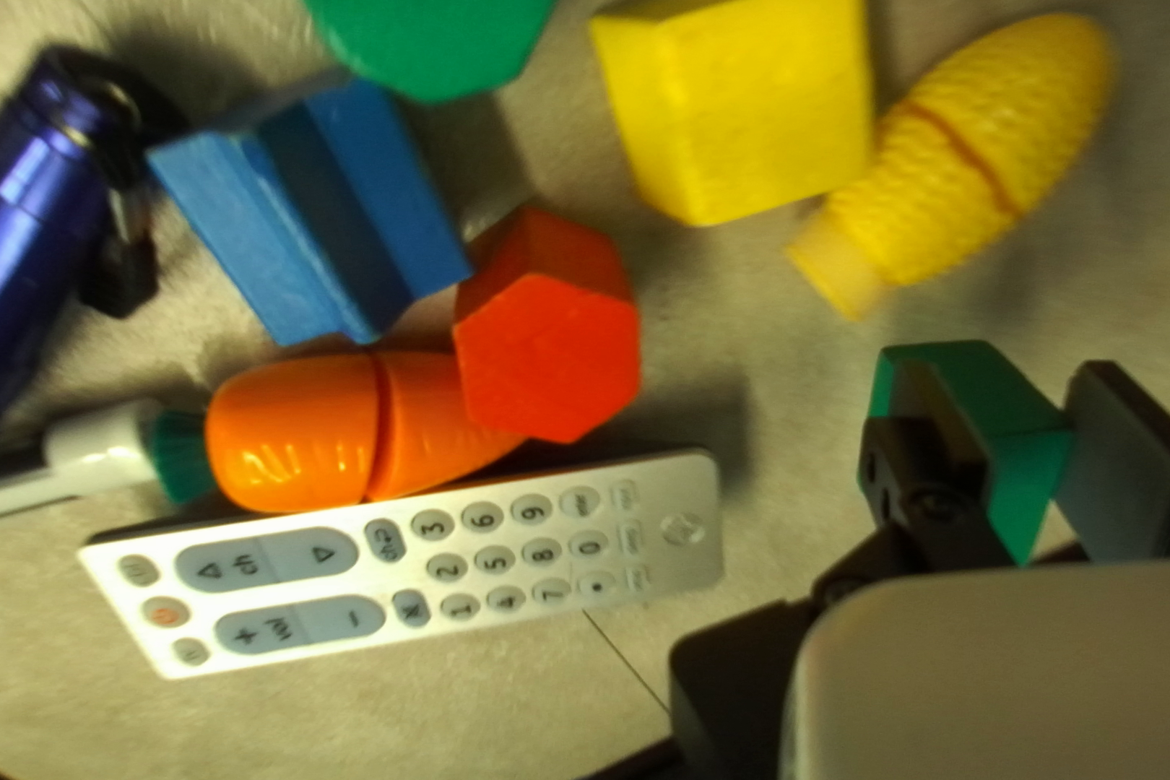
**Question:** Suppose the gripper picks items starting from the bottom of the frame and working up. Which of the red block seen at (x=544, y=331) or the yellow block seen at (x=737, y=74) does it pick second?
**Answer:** the yellow block

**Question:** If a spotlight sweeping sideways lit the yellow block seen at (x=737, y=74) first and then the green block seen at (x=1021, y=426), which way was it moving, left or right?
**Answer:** right

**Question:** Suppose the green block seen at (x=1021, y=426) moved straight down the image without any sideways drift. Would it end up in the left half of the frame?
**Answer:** no

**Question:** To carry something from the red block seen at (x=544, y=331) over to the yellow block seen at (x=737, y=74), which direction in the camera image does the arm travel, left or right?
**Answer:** right

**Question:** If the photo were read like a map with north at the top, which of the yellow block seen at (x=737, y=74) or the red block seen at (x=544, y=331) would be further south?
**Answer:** the red block

